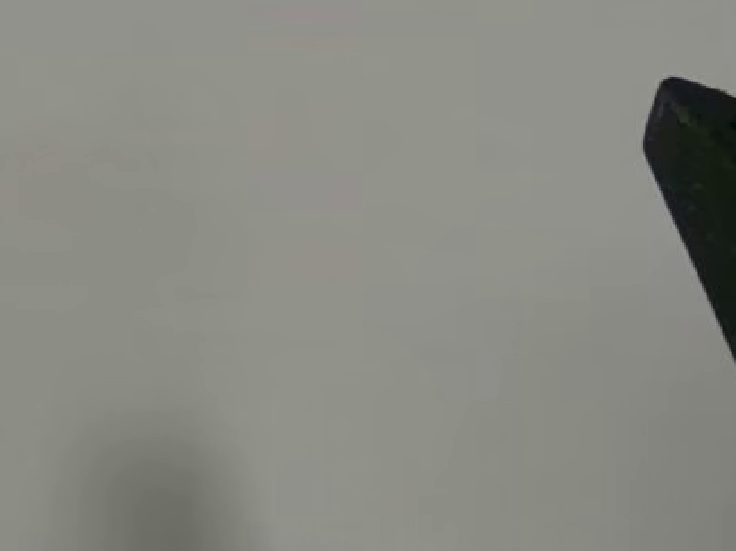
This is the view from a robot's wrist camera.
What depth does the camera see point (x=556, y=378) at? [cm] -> About 27.3 cm from the camera.
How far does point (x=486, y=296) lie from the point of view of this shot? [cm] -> Approximately 28.6 cm.
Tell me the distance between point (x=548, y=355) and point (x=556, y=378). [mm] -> About 6 mm, straight-line.
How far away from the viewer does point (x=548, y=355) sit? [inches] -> Estimated at 10.9 in.
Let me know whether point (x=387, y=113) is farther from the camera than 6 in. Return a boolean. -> True
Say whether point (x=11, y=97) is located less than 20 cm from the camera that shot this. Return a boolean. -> False
